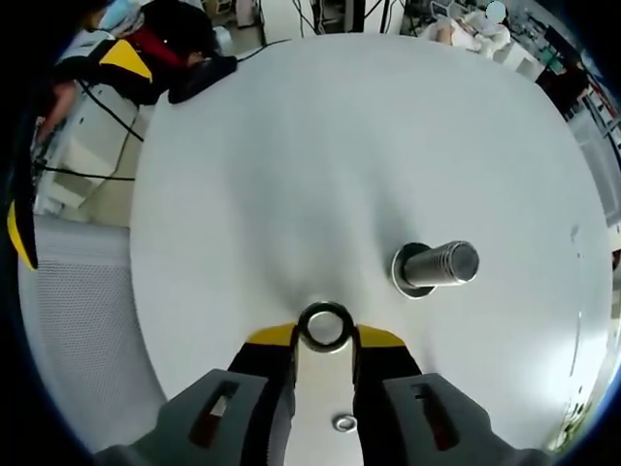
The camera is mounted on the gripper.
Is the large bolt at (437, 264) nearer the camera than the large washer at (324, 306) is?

yes

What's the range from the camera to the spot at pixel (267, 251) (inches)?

5.7 inches

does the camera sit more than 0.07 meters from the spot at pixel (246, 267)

yes

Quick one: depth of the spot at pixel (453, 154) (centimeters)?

15.7 centimeters

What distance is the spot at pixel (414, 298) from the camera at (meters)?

0.121 meters

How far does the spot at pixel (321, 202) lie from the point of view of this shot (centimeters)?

15.1 centimeters

